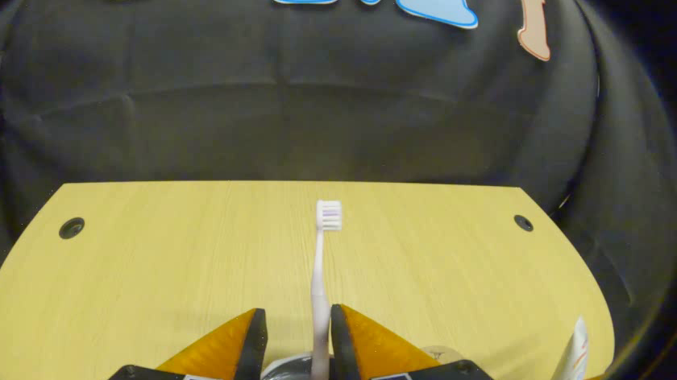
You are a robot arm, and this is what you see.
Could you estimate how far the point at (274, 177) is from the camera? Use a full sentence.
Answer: From the lens, the point at (274, 177) is about 498 mm away.
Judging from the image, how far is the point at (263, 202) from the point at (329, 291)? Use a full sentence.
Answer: The vector from the point at (263, 202) to the point at (329, 291) has a length of 199 mm.
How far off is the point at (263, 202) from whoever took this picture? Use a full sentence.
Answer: The point at (263, 202) appears at a camera distance of 402 mm.
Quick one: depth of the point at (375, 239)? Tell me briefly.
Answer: The point at (375, 239) is at a depth of 372 mm.
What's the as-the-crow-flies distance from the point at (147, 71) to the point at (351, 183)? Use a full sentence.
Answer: The direct distance between the point at (147, 71) and the point at (351, 183) works out to 466 mm.
